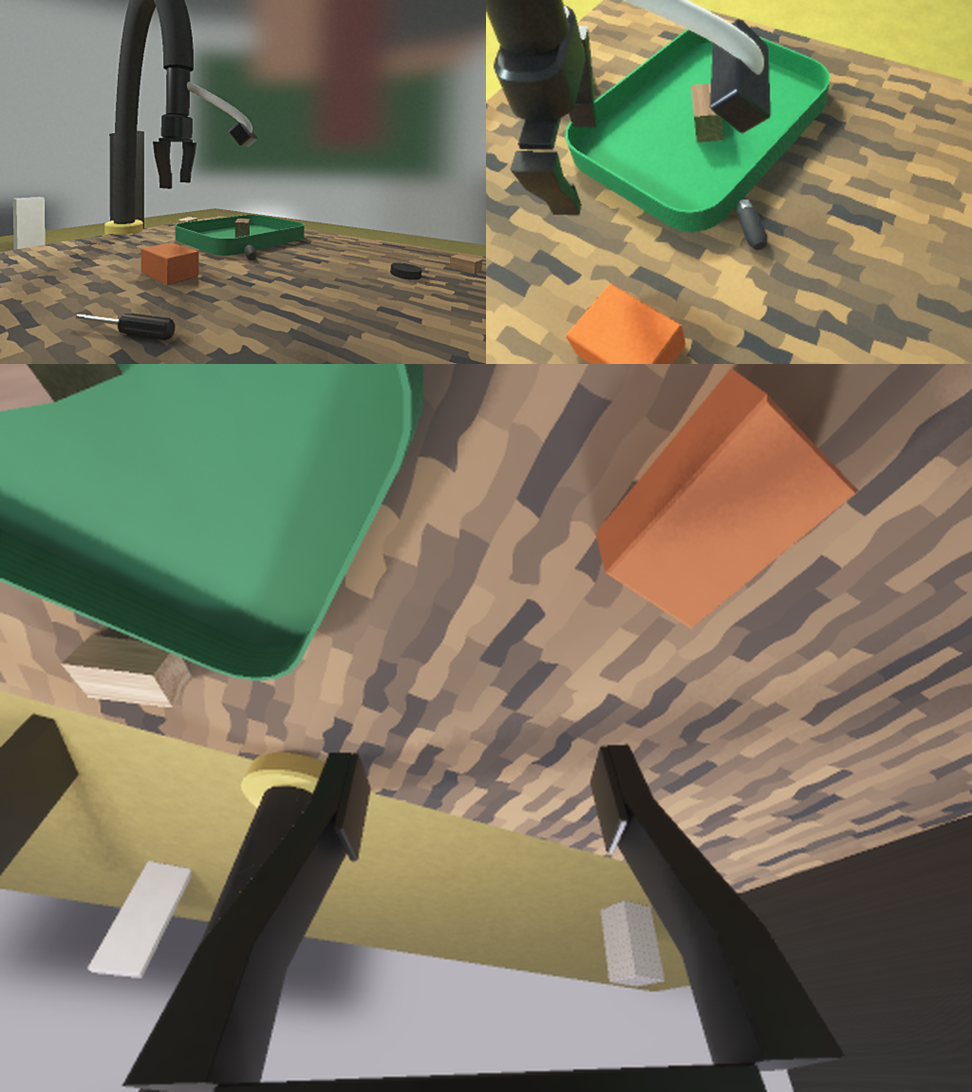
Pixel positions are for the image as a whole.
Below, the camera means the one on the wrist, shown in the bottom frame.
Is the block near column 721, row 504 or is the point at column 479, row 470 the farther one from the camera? The point at column 479, row 470.
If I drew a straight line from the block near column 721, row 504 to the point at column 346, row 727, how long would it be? 27.1 cm.
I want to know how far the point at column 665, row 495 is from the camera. 16.5 cm.
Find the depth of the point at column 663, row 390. 16.5 cm.
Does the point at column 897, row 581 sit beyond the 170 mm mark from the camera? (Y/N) Y.
